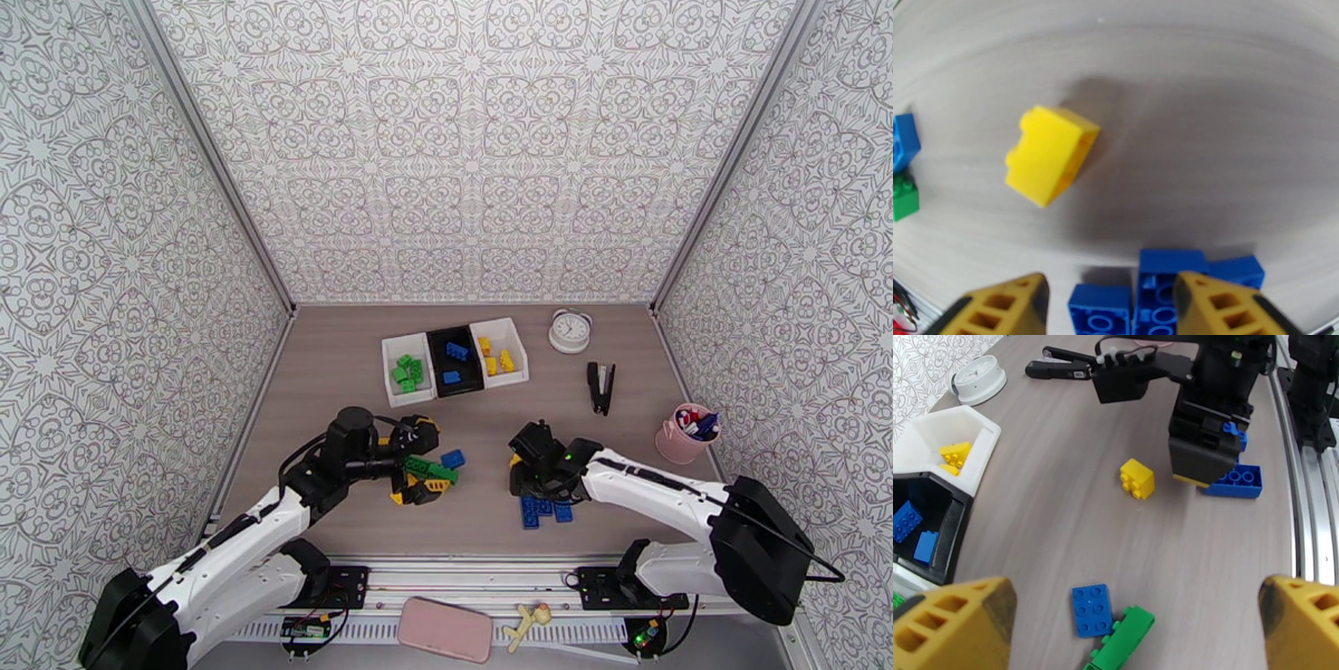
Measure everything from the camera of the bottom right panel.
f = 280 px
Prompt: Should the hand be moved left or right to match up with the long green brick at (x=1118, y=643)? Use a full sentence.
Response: To grasp the long green brick at (x=1118, y=643), the jaws have to slide left.

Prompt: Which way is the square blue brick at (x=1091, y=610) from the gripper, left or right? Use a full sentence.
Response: The square blue brick at (x=1091, y=610) is positioned to the gripper's left.

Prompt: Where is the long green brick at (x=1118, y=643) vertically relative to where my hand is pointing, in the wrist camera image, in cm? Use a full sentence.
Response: Viewed through the wrist-mounted camera, the long green brick at (x=1118, y=643) is displaced vertically from the gripper's boresight by 13.0 cm down.

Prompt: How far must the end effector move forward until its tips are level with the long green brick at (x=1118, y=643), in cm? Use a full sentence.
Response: The approach-axis offset between the TCP and the long green brick at (x=1118, y=643) is 4.2 cm.

